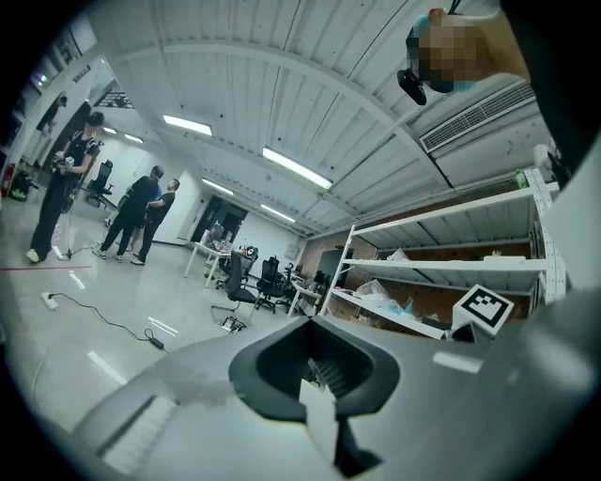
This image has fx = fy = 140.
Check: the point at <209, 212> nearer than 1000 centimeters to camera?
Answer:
Yep.
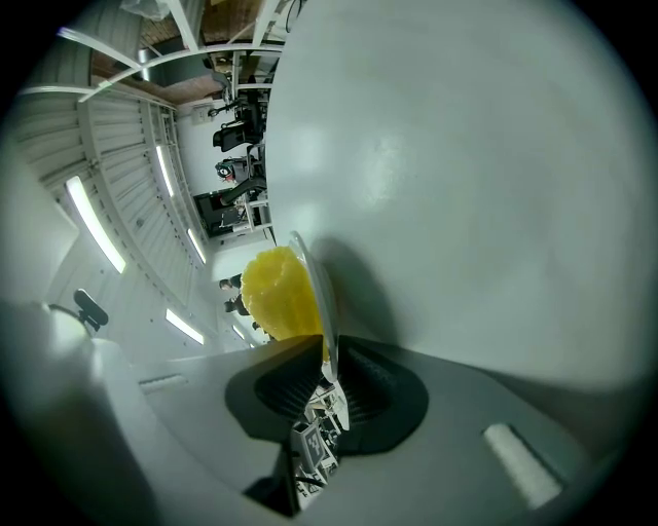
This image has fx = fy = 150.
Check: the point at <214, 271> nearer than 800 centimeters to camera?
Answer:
Yep.
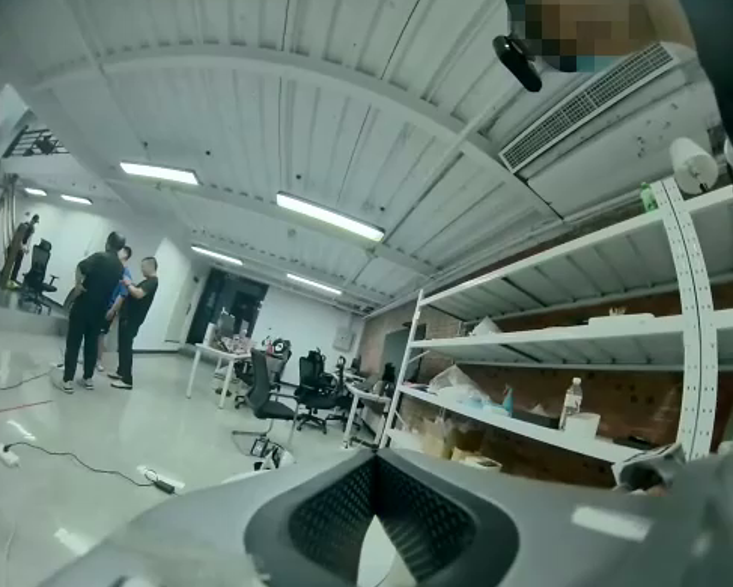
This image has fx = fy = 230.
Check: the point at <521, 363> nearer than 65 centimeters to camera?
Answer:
Nope.
